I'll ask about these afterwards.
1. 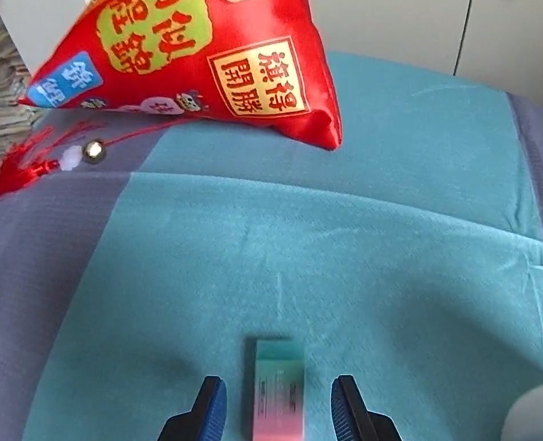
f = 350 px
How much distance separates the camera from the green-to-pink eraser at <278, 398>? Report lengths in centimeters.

12 cm.

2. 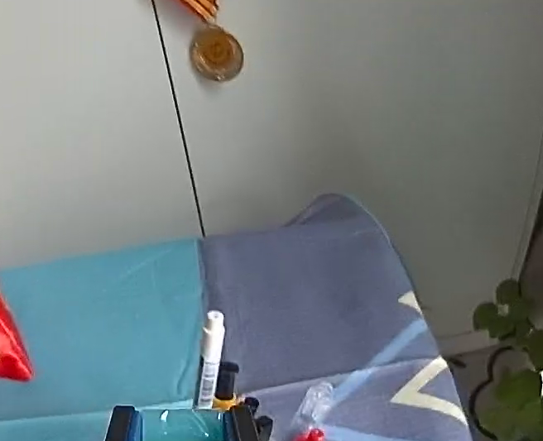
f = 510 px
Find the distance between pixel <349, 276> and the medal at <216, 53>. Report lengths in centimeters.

29 cm.

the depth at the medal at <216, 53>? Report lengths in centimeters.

54 cm.

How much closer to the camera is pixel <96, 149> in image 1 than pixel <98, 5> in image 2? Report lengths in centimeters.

27 cm.

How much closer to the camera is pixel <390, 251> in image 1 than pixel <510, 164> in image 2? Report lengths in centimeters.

55 cm.

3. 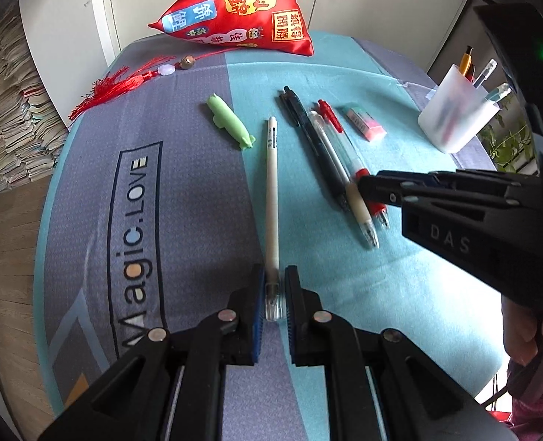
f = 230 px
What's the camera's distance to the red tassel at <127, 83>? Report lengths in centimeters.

18 cm.

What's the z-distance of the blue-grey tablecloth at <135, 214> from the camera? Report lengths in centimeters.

13 cm.

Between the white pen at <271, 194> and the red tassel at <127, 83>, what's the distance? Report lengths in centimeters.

21 cm.

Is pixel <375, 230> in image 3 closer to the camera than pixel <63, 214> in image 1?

Yes.

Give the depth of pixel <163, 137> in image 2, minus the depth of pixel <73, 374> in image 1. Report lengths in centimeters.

46 cm.

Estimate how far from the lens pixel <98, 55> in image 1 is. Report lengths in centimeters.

17 cm.

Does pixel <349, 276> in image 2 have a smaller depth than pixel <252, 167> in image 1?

No.

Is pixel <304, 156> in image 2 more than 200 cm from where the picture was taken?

No.

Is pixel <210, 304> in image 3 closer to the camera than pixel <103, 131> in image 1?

Yes.

